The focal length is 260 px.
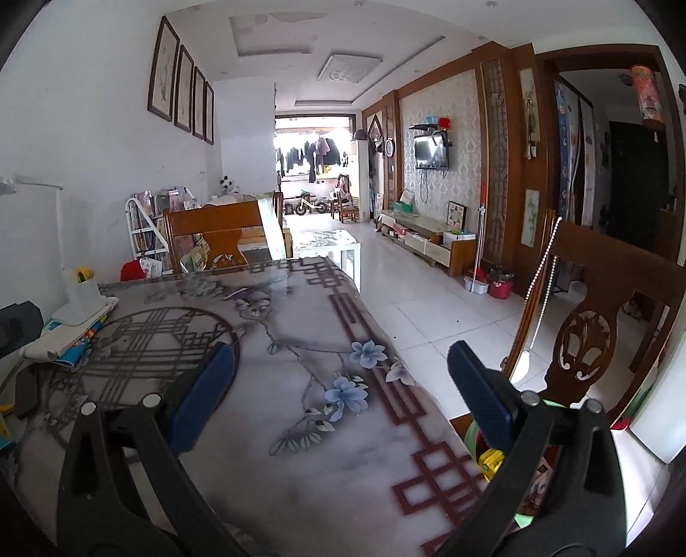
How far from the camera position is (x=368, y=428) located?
25.4 cm

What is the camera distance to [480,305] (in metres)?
1.906

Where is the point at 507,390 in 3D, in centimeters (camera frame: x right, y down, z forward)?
(5.7, 4.1, 7.0)

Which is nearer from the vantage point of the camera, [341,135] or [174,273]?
[174,273]

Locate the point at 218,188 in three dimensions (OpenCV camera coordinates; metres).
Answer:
(-1.638, -1.085, 3.176)

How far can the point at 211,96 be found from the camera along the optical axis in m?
2.418

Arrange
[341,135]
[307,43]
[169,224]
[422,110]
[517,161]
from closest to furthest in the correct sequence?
1. [169,224]
2. [517,161]
3. [307,43]
4. [422,110]
5. [341,135]

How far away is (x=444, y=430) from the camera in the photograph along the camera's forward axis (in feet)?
0.775

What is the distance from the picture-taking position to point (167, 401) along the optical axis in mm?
64

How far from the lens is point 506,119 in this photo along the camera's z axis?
1.703 metres

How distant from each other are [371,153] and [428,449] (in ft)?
16.820

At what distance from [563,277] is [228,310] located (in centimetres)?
269.4

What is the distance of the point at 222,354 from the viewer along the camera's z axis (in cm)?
9.8

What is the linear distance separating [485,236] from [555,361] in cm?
211.6

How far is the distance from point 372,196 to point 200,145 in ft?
11.375

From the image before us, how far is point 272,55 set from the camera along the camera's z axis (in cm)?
216.3

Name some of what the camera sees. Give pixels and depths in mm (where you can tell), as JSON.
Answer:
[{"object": "wooden chair", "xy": [600, 326]}, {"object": "yellow carton", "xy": [492, 461]}, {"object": "green-rimmed red trash bin", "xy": [473, 435], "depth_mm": 273}]

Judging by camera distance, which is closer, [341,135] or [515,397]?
[515,397]
